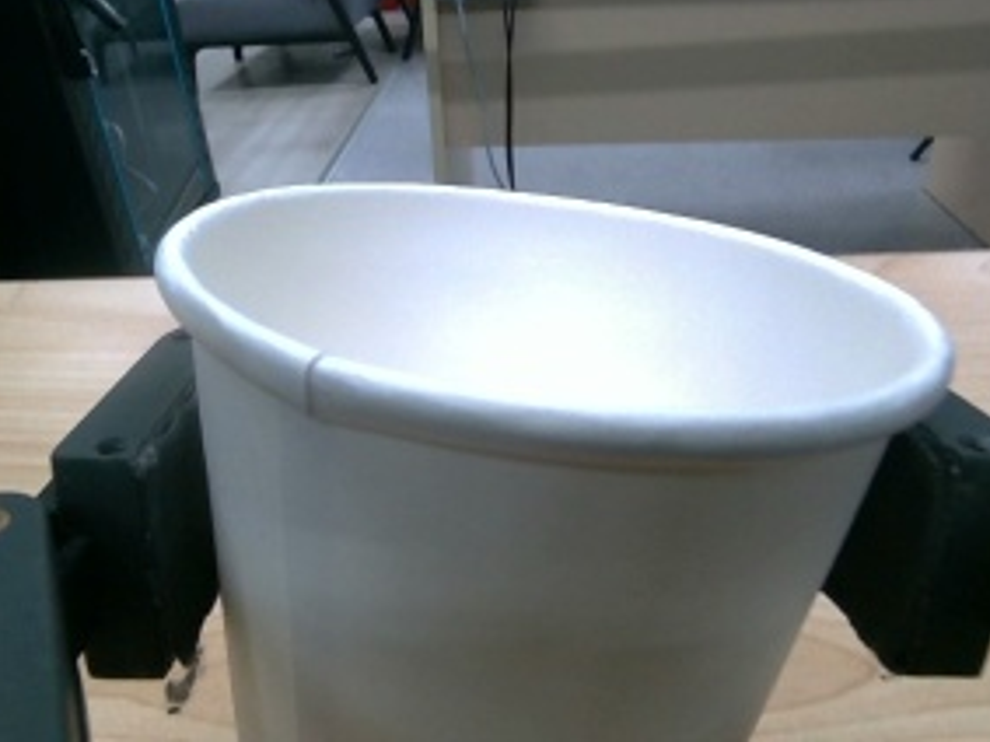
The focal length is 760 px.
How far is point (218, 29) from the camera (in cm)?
290.3
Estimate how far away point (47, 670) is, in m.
0.05
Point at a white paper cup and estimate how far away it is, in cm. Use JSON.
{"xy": [512, 491], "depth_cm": 5.1}
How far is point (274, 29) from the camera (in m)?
2.93
